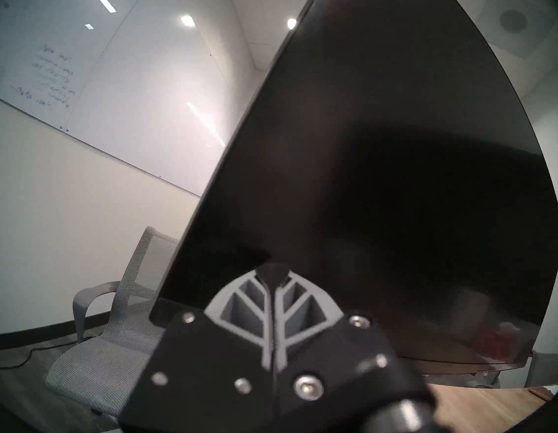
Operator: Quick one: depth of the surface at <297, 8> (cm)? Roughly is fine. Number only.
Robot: 202
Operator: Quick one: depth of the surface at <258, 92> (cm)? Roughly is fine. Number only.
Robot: 11
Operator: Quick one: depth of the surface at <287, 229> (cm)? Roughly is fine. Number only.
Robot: 13
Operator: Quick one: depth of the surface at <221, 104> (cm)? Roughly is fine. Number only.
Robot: 247
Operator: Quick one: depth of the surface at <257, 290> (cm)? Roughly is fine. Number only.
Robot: 10
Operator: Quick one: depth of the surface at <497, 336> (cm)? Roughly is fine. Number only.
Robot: 27
